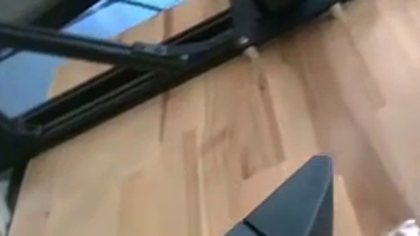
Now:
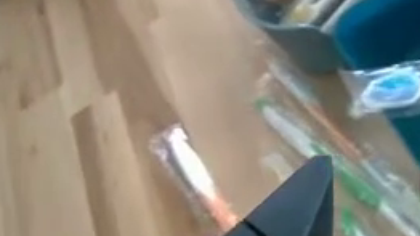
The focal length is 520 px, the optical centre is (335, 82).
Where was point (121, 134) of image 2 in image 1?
[348, 220]
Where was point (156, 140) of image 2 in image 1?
[389, 233]
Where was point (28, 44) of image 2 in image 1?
[250, 116]
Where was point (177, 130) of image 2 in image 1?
[412, 227]
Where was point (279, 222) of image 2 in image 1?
on the gripper
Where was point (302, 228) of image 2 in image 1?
on the gripper
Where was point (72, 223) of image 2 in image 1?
out of view
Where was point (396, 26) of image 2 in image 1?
out of view
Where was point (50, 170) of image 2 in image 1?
out of view
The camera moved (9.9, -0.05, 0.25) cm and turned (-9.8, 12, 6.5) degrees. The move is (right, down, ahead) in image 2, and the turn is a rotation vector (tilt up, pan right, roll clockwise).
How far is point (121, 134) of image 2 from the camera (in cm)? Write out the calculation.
In image 1: (348, 220)
Lens distortion: small
With the camera's turn undone = (348, 220) rotated by (9.8, -12, -6.5) degrees = (250, 133)
Disparity in x = 250 - 121 = 129 px
Pixels from centre = 250 - 335 = -85 px
Depth = (focal length · move right - pixels from centre · move ahead) / disparity = (520 · 9.9 - (-85) · 0.25) / 129 = (5148 - (-21.25)) / 129 = 5169.25 / 129 = 40.1 cm
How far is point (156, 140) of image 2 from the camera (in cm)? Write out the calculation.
In image 1: (389, 233)
Lens distortion: small
With the camera's turn undone = (389, 233) rotated by (9.8, -12, -6.5) degrees = (291, 139)
Disparity in x = 291 - 156 = 135 px
Pixels from centre = 291 - 335 = -44 px
Depth = (focal length · move right - pixels from centre · move ahead) / disparity = (520 · 9.9 - (-44) · 0.25) / 135 = (5148 - (-11)) / 135 = 5159 / 135 = 38.2 cm
